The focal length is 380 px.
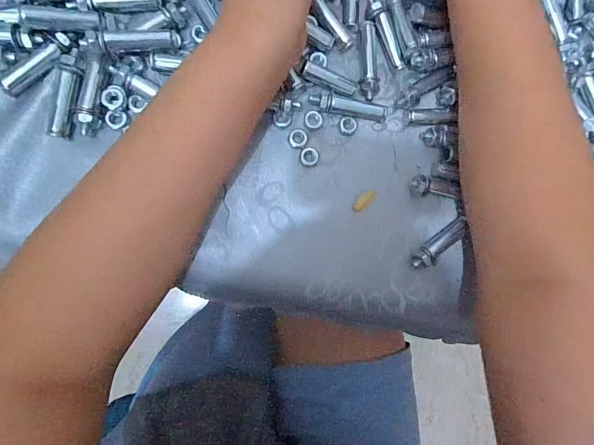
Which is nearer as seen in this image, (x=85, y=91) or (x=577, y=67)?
(x=85, y=91)

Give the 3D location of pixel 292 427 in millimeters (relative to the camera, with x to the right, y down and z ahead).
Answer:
(-4, 215, 397)

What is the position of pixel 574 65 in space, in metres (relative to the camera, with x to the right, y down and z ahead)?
(0.222, -0.125, 0.289)

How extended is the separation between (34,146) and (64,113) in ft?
0.090

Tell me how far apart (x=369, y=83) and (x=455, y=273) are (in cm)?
15.3

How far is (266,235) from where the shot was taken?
26.4cm

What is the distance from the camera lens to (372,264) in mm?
273

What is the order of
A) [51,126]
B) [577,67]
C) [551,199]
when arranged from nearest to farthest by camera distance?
[551,199] < [51,126] < [577,67]

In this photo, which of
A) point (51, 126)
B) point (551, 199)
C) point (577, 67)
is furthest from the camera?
point (577, 67)

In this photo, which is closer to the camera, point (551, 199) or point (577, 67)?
point (551, 199)

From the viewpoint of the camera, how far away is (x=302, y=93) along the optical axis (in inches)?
10.50

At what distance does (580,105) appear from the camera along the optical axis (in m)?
0.291

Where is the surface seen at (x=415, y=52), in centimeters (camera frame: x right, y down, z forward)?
(8.4, -12.0, 26.3)

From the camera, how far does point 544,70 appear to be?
22.1cm

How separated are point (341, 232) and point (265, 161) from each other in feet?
0.242

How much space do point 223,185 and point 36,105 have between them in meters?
0.123

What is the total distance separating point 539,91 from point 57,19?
0.293 m

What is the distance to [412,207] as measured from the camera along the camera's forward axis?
0.910 feet

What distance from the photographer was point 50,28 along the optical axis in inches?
9.37

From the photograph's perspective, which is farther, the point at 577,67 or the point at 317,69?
the point at 577,67

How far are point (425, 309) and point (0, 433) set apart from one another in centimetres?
24.7

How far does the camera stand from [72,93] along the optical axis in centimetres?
24.5

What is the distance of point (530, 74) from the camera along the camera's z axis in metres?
0.220
